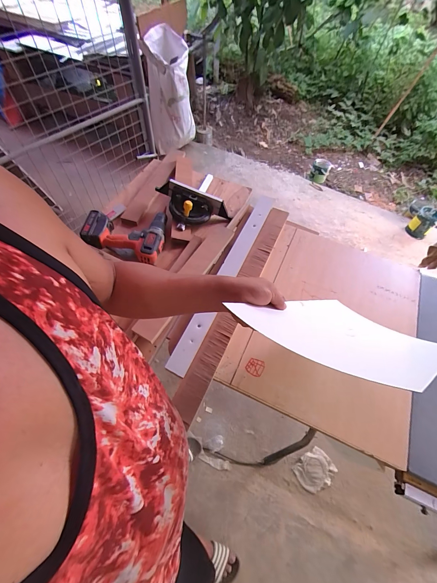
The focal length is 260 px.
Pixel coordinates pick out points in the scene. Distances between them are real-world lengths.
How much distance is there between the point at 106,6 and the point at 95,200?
85.5 centimetres

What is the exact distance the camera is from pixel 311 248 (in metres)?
0.848

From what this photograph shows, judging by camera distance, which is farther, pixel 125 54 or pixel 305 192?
pixel 305 192

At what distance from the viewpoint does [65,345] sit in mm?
222

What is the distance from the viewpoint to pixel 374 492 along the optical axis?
1205 millimetres

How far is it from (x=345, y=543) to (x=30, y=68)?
2.174 metres

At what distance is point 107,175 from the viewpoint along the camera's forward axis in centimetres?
145.1

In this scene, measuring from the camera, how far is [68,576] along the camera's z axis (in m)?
0.195

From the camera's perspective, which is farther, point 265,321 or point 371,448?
point 371,448

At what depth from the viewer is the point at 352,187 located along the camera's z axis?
97.57 inches

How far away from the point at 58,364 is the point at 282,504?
1.369 m

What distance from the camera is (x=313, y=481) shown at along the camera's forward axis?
1229 mm

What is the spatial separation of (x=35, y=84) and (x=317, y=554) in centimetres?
210.2

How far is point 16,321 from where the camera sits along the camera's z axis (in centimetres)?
19.2

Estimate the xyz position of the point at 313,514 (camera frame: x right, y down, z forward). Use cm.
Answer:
(41.7, 98.2, 116.4)

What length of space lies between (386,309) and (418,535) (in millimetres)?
1110

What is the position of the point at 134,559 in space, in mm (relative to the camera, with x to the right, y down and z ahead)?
(-84, 268, 265)

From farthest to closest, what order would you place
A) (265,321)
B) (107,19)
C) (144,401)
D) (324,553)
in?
(107,19)
(324,553)
(265,321)
(144,401)

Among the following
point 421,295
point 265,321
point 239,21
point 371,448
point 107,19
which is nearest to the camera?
point 265,321

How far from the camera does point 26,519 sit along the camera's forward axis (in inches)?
7.00

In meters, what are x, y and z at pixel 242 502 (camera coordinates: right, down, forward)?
(0.106, 0.926, 1.162)

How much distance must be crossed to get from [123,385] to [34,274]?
137mm

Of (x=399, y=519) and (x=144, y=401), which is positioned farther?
(x=399, y=519)
